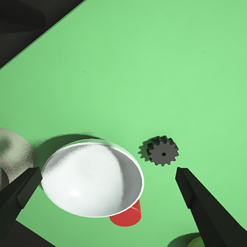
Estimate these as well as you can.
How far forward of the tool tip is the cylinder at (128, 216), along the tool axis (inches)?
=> About 3.4 in, forward only.
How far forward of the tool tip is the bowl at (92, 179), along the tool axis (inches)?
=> About 4.4 in, forward only.
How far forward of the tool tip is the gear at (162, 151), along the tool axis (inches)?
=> About 3.8 in, forward only.
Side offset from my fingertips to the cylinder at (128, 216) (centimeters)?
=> Maybe 2.1 cm right.
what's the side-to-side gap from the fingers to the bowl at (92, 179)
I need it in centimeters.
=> 4.1 cm left, more or less.
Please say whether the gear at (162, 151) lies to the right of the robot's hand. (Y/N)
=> Y
